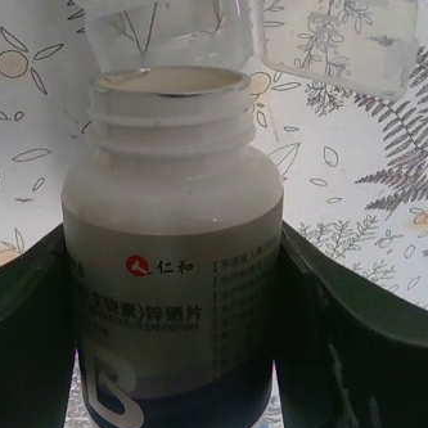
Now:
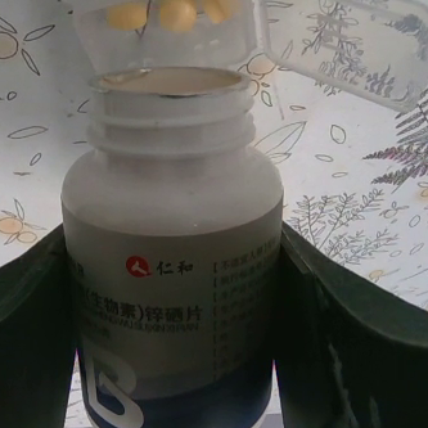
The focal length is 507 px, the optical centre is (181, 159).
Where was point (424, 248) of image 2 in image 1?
[421, 282]
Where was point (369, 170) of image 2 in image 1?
[362, 195]
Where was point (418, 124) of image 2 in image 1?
[405, 145]
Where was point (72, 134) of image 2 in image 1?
[75, 156]
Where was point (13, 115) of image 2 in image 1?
[19, 136]
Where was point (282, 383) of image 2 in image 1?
on the gripper
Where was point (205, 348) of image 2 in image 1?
moved
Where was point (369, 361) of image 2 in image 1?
on the gripper
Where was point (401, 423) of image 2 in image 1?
on the gripper
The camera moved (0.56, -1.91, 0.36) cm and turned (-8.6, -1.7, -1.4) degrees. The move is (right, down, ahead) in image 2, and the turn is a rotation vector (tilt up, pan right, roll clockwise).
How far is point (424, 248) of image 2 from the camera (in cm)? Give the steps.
Same point in image 1: (421, 282)
Lens distortion: small
Without the rotation = (421, 282) rotated by (8.6, 1.7, 1.4) degrees = (431, 211)
Disparity in y = 211 − 248 = -37 px
Pixels from centre = 211 − 159 = 52 px
Depth = (focal length × move down − pixels from centre × move ahead) / disparity = (507 × (-1.91) − 52 × 0.36) / (-37) = (-968.37 − 18.72) / (-37) = -987.09 / (-37) = 26.7 cm
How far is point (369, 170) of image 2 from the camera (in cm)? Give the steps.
Same point in image 1: (362, 195)
Lens distortion: small
Without the rotation = (362, 195) rotated by (8.6, 1.7, 1.4) degrees = (379, 123)
Disparity in y = 123 − 170 = -47 px
Pixels from centre = 123 − 159 = -36 px
Depth = (focal length × move down − pixels from centre × move ahead) / disparity = (507 × (-1.91) − (-36) × 0.36) / (-47) = (-968.37 − (-12.96)) / (-47) = -955.41 / (-47) = 20.3 cm
